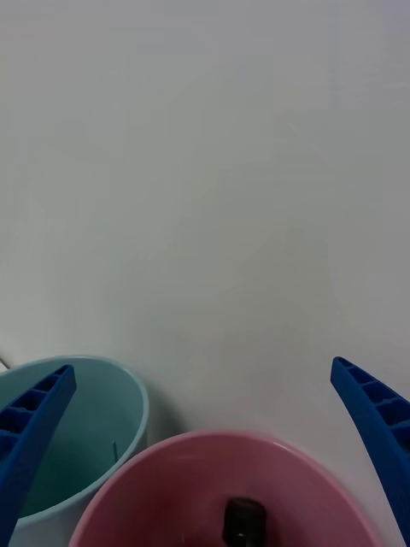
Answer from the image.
how far apart the pink bin at column 155, row 496 and point column 360, row 476
Use cm. A rough figure will do.
Answer: 14
Between the light blue bin at column 94, row 427 and point column 310, row 263, how far is it in cm? A rough figure will do.
Answer: 29
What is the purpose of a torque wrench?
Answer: A torque wrench is used to tighten a fastener to a specified torque.
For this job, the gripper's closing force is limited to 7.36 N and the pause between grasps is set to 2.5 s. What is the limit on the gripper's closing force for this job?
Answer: The gripper's closing force is limited to 7.36 N.
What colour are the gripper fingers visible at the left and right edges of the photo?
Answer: The gripper fingers are dark blue.
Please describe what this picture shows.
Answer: The picture shows a pink container holding a small black object and a pale teal container beside it, both against a plain whitish surface, with two blue gripper fingers at the edges.
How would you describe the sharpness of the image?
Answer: Slightly soft, with limited fine detail.
Say the depth of the pink bin at column 155, row 496. Use cm. A rough figure will do.
Answer: 24
